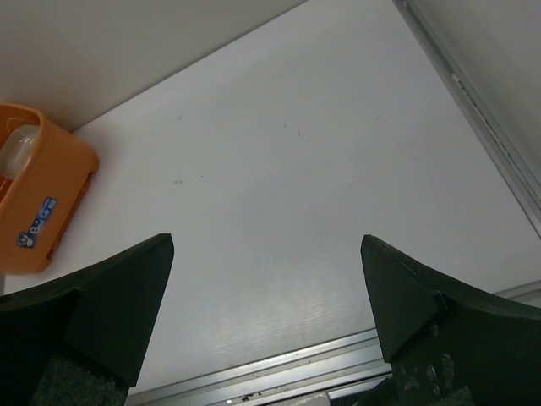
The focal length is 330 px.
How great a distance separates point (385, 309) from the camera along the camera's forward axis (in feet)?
0.385

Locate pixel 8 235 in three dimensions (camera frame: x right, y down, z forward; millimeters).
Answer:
(-551, 71, 669)

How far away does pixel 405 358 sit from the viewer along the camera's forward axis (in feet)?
0.327

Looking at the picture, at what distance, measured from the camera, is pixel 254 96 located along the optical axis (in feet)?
2.347

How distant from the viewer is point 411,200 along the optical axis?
20.71 inches

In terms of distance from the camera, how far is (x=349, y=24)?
0.684 meters

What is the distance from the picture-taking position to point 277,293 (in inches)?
22.00

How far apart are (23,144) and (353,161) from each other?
840 millimetres

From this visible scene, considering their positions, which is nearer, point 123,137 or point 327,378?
point 327,378

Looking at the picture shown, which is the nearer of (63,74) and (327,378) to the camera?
(327,378)

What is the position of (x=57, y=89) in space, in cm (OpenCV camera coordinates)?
(-54.1, -27.4, 80.6)

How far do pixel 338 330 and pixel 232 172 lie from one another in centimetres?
35.6

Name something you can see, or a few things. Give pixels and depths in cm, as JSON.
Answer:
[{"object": "bin", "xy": [38, 203], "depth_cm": 70.8}]

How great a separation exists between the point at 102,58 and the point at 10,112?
0.272 m

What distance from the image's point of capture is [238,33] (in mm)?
792

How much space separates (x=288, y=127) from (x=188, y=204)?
0.259 metres

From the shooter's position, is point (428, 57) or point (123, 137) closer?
point (428, 57)

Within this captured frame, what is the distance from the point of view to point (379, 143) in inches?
22.73
